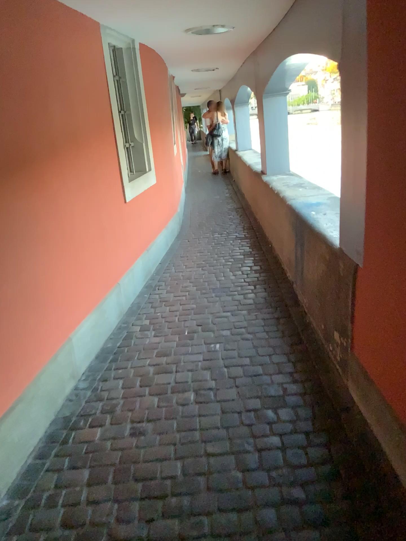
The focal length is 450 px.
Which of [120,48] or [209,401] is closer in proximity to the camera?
[209,401]

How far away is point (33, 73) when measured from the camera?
218 centimetres

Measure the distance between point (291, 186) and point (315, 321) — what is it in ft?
5.80

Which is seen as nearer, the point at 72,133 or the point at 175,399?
the point at 175,399

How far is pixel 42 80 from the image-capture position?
2264 millimetres

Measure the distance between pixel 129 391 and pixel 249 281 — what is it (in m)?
1.62

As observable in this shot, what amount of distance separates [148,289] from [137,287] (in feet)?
0.30

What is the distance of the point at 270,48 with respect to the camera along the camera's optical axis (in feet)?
12.0

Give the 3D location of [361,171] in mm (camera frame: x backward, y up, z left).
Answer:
(-1867, 388, -663)

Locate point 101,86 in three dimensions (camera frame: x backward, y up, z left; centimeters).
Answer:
(-308, 122, 69)

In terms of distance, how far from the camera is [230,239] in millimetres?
4855

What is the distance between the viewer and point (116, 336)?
299cm

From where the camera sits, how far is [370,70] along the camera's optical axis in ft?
4.99

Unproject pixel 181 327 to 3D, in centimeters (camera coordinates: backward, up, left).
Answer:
(-301, -42, 14)

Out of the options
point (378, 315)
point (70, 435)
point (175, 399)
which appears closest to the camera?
point (378, 315)

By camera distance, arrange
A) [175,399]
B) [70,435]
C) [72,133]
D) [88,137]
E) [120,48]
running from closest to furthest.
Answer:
[70,435]
[175,399]
[72,133]
[88,137]
[120,48]

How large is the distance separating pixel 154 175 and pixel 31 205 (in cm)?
238

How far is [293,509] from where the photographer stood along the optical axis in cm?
156

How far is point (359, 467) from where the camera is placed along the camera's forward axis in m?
1.71

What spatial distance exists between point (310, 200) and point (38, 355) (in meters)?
2.15

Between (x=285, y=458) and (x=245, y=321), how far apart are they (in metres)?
1.28

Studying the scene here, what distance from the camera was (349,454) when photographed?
177cm

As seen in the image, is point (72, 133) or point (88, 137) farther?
point (88, 137)
